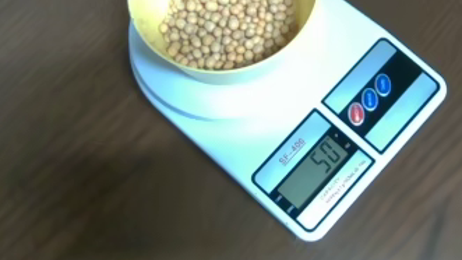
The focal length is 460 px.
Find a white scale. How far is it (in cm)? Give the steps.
Location: (303, 129)
Opposite edges: (207, 153), (342, 0)
Size in pixels = sqrt((342 - 207)^2 + (153 - 0)^2) = 204 px
Physical size ≈ 15.1 cm
Depth = focal length * physical size / size in pixels = 460 * 15.1 / 204 = 34.0 cm
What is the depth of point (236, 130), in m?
0.315
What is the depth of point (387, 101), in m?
0.317
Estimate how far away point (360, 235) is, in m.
0.312
